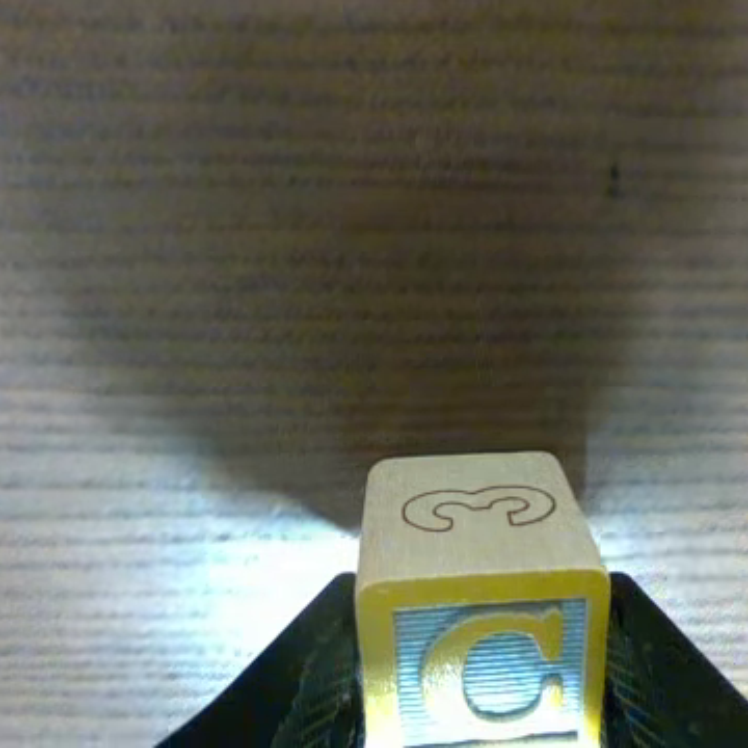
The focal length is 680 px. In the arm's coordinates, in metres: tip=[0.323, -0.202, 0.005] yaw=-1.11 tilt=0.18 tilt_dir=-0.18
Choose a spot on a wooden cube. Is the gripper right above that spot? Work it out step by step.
Wooden cube: at (483, 545)
Going straight down, the gripper lands at: (466, 614)
Offset right in the picture ≈ 0.001 m
Offset up in the picture ≈ 0.017 m
Picture right, in the arm's axes = (cos(yaw), sin(yaw)) = (cos(-1.11), sin(-1.11)) = (0.445, -0.896)
Picture up, in the arm's axes = (-sin(yaw), cos(yaw)) = (0.896, 0.445)
Move = offset right * picture right + offset up * picture up = 0.001 * (0.445, -0.896) + 0.017 * (0.896, 0.445) = (0.016, 0.007) m
Goal = tip + move = (0.323, -0.202) + (0.016, 0.007) = (0.339, -0.195) m
Length of the move = sqrt(0.016^2 + 0.007^2) = 0.017 m
Lined up (within 0.02 m)? 0.017 < 0.02, so yes
